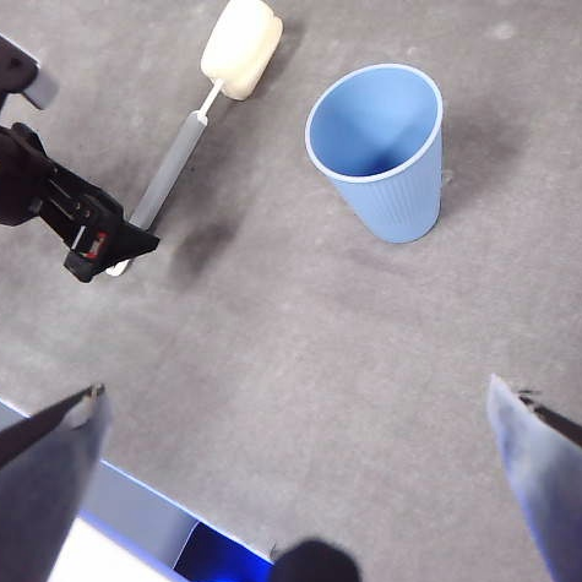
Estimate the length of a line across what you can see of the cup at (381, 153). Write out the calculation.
Physical size ≈ 7.9 cm
Opposite edges: (307, 152), (441, 154)
Size in the image = √((441 - 307)² + (154 - 152)²) = 134 px
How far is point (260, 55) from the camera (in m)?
0.492
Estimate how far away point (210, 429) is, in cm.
40.5
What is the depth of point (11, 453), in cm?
9.3
